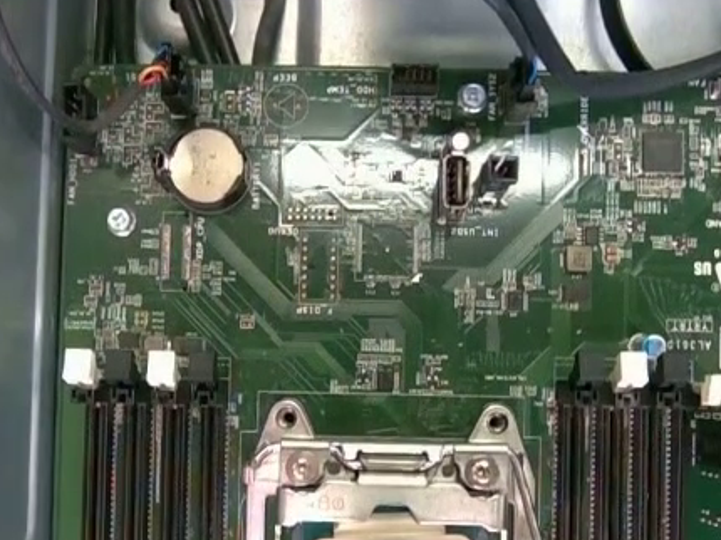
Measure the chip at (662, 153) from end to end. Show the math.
Real size ≈ 1.1 cm
Edge pixels: (662, 131), (662, 173)
Apparent size = 173 - 131 = 42 px
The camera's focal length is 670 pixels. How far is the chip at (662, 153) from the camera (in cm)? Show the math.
Depth = focal length × real size / apparent size = 670 × 1.1 / 42 = 17.5 cm
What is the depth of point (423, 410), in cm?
17.7
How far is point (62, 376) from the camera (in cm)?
17.7
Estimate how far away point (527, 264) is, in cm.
17.9
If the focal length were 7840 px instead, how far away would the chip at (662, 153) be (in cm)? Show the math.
Depth = focal length × real size / apparent size = 7840 × 1.1 / 42 = 205.3 cm
